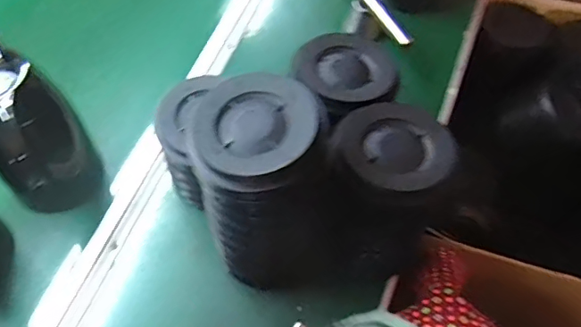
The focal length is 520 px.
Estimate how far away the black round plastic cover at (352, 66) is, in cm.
58.2
